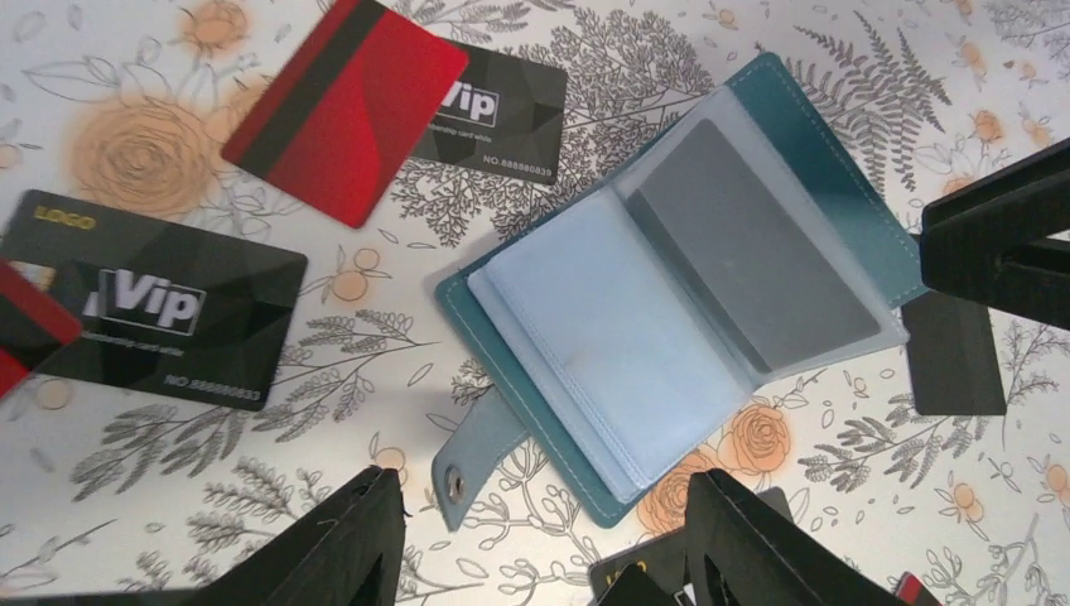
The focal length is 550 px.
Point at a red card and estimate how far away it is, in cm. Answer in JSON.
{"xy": [328, 133], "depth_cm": 19.6}
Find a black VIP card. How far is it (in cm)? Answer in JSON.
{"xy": [496, 126], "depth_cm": 21.5}
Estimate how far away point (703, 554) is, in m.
0.088
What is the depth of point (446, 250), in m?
0.199
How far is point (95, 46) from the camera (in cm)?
18.2
